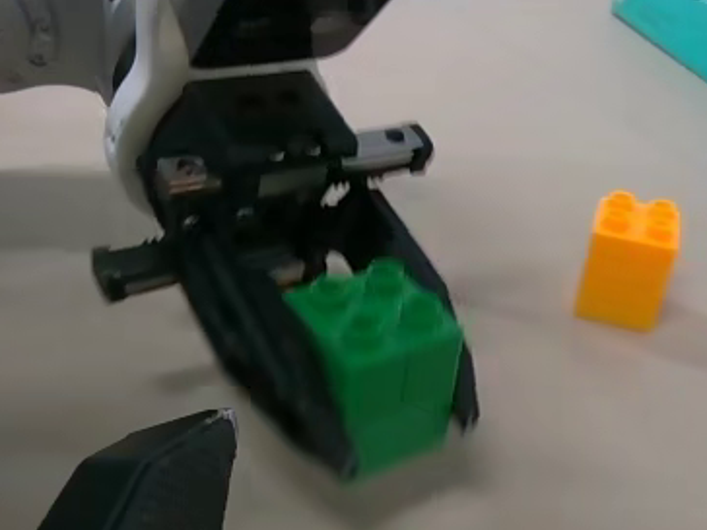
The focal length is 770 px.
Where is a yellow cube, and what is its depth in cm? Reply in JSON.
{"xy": [638, 237], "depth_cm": 26.6}
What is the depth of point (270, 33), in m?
0.17
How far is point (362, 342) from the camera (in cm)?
16.9
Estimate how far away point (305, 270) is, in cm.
22.2
